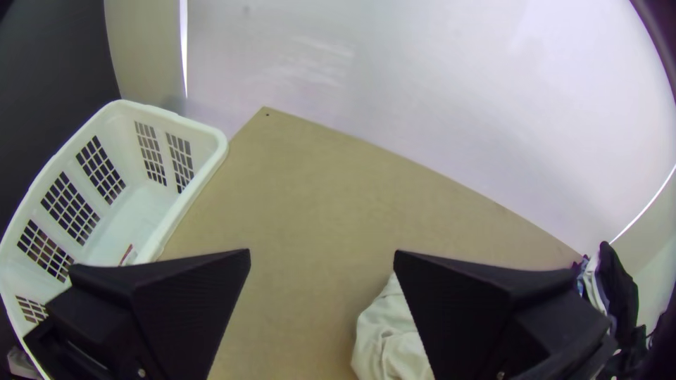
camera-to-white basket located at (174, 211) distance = 296mm.
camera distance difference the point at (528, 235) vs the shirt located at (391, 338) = 233mm.
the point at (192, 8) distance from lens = 446mm.
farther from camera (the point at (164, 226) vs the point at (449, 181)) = The point at (449, 181).
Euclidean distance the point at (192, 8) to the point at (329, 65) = 433mm.
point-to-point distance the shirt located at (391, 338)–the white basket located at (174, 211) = 314mm.
